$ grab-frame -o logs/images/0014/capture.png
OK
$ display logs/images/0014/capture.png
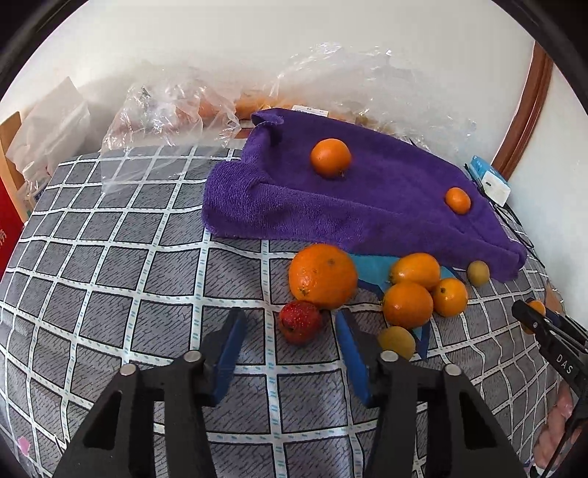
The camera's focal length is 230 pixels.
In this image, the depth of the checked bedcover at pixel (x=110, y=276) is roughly 119 mm.
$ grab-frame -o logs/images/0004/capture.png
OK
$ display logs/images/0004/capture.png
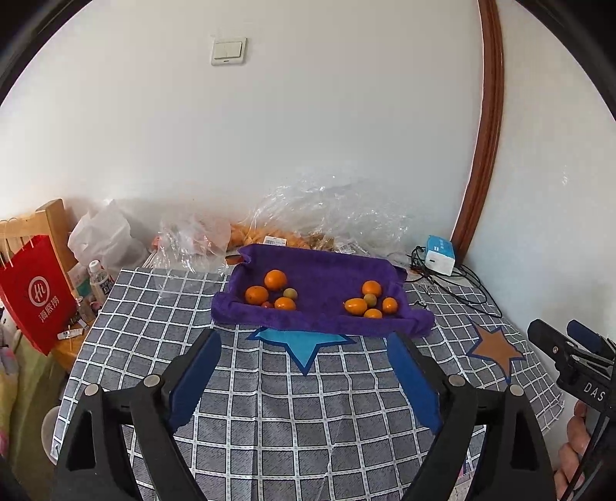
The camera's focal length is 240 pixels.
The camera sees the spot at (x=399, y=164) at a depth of 599 mm.
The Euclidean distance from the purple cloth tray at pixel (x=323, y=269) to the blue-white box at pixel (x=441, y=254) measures 343 mm.
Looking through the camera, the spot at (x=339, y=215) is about 618 mm away.
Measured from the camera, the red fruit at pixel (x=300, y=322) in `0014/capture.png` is 112 mm away.
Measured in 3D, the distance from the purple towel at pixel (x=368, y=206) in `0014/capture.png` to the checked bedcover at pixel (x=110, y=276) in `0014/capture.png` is 187 mm.
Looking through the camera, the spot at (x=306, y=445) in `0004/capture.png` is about 226 mm away.
